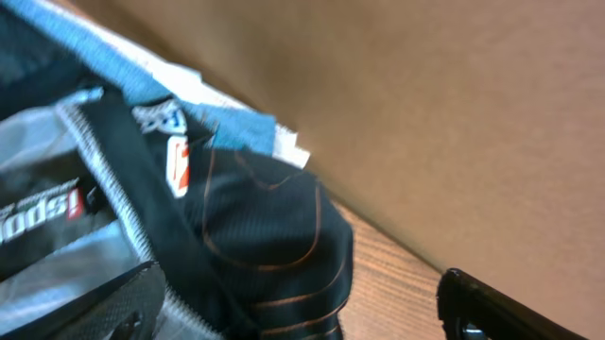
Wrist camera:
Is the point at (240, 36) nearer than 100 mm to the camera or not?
No.
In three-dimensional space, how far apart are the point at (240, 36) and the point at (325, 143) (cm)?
10.7 cm.
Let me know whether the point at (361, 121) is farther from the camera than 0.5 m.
No.
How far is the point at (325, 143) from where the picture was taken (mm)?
262 mm.
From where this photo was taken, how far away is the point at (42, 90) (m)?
0.136 m.
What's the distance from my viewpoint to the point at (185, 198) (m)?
0.134 m.
